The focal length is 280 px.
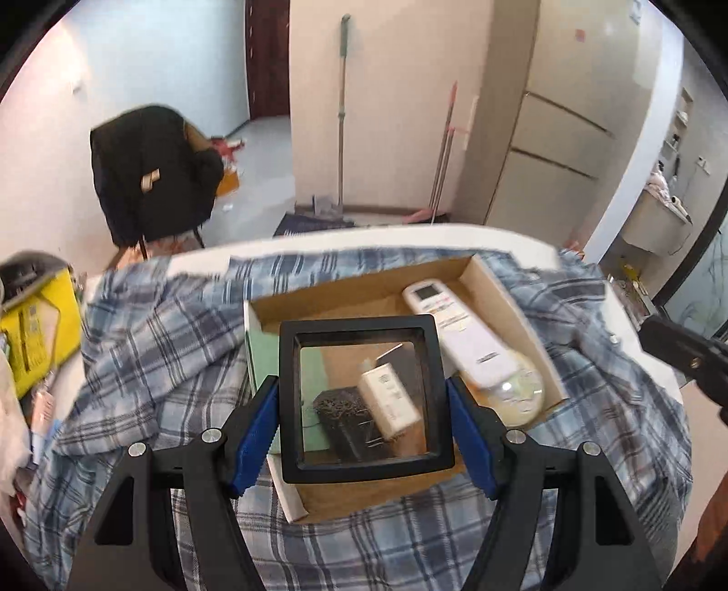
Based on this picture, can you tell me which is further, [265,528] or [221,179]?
[221,179]

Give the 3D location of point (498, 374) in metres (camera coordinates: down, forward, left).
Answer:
(0.048, 0.176, -0.095)

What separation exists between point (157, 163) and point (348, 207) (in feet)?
3.558

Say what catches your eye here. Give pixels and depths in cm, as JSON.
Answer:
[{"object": "white remote", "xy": [460, 337], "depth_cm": 21.2}, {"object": "cardboard box", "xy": [491, 297], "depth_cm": 27.0}]

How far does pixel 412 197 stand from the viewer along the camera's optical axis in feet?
4.972

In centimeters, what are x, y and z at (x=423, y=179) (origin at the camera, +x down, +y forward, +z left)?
(-71.0, 142.0, -33.2)

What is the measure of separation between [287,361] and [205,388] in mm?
168

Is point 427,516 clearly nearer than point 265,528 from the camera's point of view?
No

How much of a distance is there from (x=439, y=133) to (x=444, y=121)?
0.248 feet

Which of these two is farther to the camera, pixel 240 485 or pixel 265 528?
pixel 265 528

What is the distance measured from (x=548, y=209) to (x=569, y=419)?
1163 mm

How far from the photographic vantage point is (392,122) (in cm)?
117.4

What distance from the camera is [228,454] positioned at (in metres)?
0.065

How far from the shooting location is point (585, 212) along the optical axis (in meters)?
1.013

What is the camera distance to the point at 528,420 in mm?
172

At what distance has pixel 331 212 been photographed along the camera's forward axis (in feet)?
5.167

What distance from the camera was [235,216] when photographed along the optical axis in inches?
63.88

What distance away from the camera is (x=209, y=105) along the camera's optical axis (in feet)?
6.729
